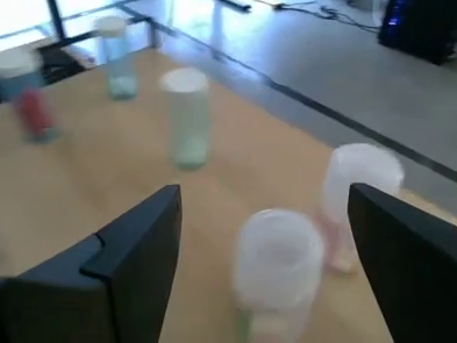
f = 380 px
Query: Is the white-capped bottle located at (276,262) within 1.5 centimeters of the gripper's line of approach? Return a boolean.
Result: False
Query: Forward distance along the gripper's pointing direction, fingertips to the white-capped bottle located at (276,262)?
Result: 0.014 meters along the approach axis.
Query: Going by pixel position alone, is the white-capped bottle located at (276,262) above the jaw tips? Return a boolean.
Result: False.
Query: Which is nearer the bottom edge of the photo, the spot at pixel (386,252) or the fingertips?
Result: The spot at pixel (386,252) is nearer the bottom of the photo than the fingertips.
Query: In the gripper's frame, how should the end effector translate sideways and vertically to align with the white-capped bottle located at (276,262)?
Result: It's 0.003 meters to the right and 0.033 meters down.
